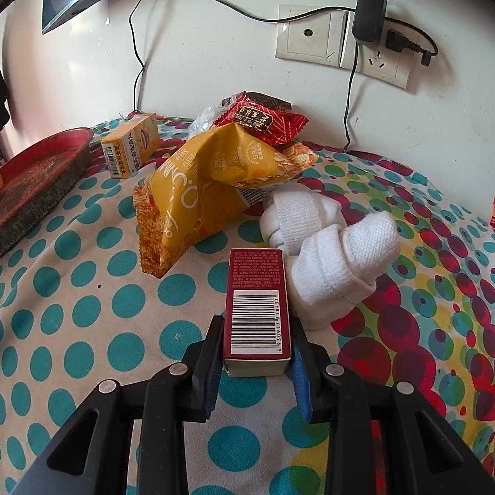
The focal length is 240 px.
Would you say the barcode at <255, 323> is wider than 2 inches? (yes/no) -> No.
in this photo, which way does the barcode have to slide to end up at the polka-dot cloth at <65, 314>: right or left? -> Left.
